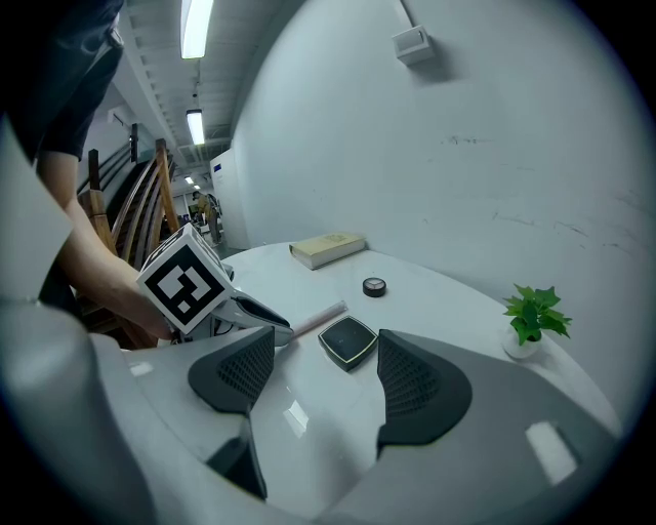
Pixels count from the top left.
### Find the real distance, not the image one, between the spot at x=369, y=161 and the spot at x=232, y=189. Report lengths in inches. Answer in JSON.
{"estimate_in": 120.5}

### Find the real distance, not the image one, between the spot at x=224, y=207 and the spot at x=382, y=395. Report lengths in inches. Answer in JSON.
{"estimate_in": 145.4}

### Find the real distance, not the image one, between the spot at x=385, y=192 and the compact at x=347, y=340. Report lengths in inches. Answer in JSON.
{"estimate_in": 15.9}

